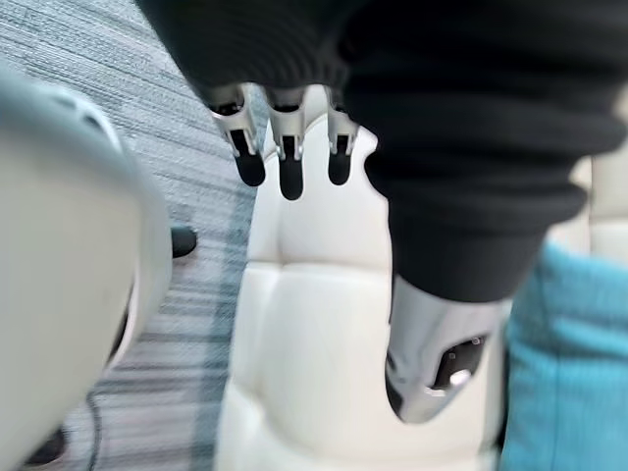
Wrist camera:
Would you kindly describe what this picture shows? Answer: A black and silver robotic hand reaches over a white padded surface, with a blue fabric item to the right, and a grey striped floor and a smooth white object to the left.
Please report the distance between the lens and the blue cushion at (564, 373). Answer: 29.7 cm
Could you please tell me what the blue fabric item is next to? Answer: It is next to the white padded surface.
Depth ordering question: point (365, 289) in front of point (496, 179) relative to the camera? Answer: no
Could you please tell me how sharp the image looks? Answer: Somewhat soft and blurry
